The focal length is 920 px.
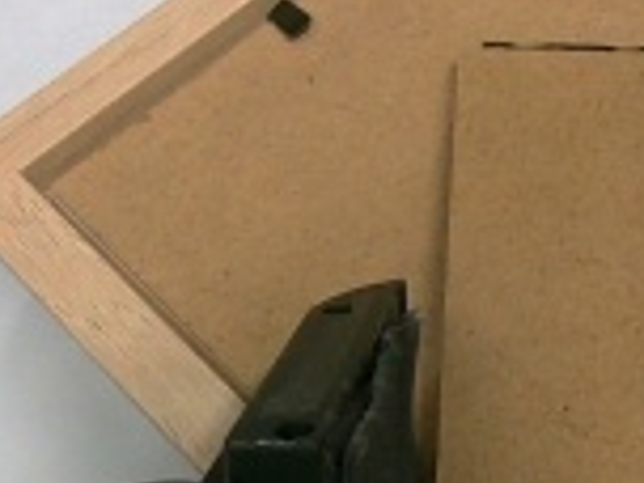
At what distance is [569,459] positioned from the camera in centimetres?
9.1

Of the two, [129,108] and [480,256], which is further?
[129,108]

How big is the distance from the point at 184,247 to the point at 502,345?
48 mm

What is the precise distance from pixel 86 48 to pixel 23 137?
0.162 ft

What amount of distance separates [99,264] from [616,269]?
64mm

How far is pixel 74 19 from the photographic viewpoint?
0.183 metres

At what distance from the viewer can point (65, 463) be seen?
0.469 ft

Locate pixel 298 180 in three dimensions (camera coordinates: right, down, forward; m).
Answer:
(-0.002, -0.008, 0.127)

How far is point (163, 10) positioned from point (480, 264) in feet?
0.216

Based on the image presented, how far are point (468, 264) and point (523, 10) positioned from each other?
5.0 cm

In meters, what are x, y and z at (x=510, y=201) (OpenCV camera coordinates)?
(0.021, -0.005, 0.103)

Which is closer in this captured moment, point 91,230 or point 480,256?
point 480,256

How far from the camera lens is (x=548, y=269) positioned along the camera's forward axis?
0.098m

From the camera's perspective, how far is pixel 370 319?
0.298 ft

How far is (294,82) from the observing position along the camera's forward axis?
13.4 cm

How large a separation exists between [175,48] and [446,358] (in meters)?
0.065

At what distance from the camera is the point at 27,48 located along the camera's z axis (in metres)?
0.181

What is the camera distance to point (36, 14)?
0.606ft

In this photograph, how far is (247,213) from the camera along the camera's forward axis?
0.125 metres

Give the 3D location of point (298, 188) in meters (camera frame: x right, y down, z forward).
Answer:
(-0.002, -0.007, 0.126)
